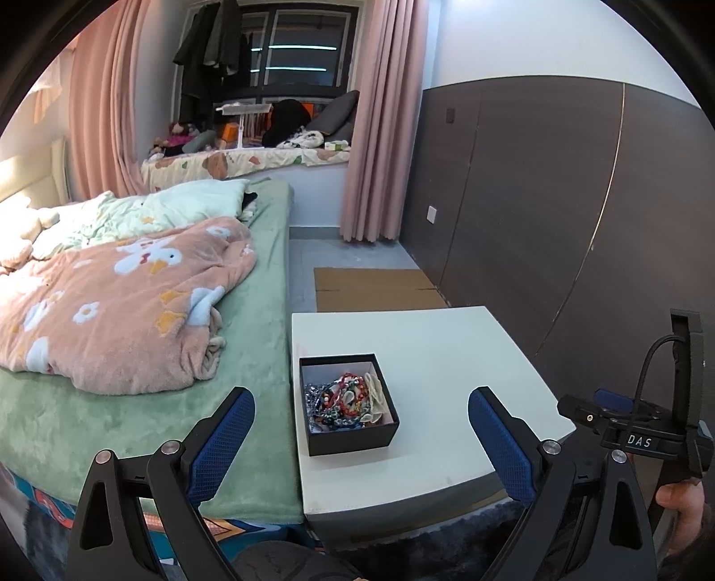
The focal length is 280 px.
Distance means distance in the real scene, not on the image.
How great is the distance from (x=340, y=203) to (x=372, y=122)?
2.045 feet

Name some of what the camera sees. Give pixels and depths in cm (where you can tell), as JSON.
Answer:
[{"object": "white table", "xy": [447, 367], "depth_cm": 44.9}, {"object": "dark panelled wall", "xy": [559, 201], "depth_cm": 66.5}, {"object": "pink blanket", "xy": [112, 304]}, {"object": "black square box", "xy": [353, 436], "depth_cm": 28.4}, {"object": "green sheet", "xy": [148, 402], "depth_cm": 30.0}]

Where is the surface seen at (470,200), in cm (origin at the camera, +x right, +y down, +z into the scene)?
(51.7, -51.6, 114.5)

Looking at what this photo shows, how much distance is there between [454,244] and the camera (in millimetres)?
1322

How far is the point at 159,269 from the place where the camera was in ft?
1.468

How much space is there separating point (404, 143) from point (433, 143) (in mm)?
206

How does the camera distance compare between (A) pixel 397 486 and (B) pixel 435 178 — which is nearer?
(A) pixel 397 486

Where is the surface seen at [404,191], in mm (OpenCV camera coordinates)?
(299, -807, 1723)

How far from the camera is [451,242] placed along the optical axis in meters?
1.349

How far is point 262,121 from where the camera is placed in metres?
1.867

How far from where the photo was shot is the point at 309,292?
4.535 feet

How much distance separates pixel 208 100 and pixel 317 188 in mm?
1246

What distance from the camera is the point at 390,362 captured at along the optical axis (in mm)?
447

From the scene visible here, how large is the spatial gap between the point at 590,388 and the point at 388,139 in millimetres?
1634

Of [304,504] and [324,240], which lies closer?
[304,504]

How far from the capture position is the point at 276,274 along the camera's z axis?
2.150 feet

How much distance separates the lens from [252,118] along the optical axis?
181.9 centimetres

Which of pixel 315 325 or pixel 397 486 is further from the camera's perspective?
pixel 315 325
